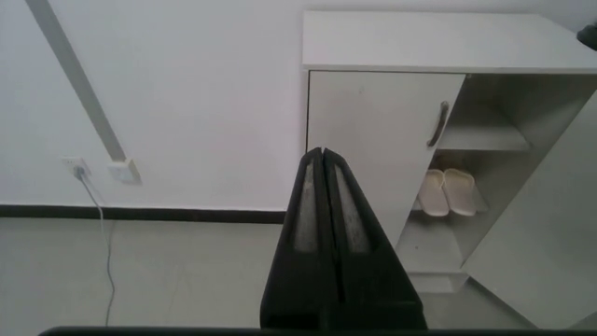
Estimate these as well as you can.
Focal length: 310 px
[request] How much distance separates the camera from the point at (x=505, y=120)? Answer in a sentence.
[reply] Seen from the camera, the point at (x=505, y=120) lies at a depth of 700 mm.
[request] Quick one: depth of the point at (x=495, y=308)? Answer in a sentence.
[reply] Measured from the camera, the point at (x=495, y=308) is 950 mm away.
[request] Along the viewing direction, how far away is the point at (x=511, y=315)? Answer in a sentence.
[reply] The depth of the point at (x=511, y=315) is 935 mm.
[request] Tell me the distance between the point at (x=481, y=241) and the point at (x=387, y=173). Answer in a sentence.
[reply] Between the point at (x=481, y=241) and the point at (x=387, y=173), the distance is 378 mm.
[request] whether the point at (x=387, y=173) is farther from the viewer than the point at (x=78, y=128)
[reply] no
